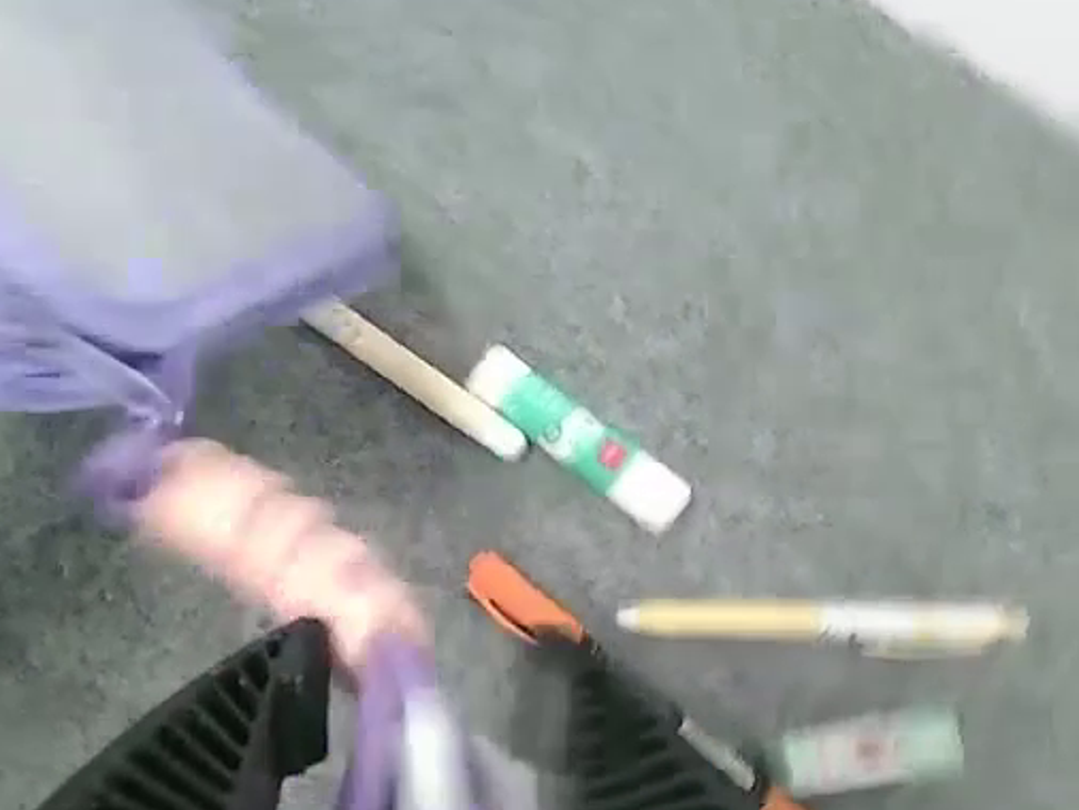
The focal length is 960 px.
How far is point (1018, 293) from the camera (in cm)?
38.4
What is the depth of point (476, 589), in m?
0.303
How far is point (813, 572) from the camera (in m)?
0.328
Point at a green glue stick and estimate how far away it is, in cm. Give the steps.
Location: (578, 438)
Edges: (481, 360), (678, 513)
Apparent size = sqrt((678 - 481)^2 + (513 - 360)^2) = 249 px
Real size ≈ 8.5 cm
Distance = focal length * real size / apparent size = 960 * 8.5 / 249 = 32.8 cm
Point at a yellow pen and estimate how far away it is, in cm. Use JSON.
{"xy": [815, 619], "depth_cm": 31.4}
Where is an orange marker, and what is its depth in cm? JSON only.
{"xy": [525, 602], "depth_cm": 30.0}
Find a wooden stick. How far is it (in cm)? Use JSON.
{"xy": [410, 378], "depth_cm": 32.8}
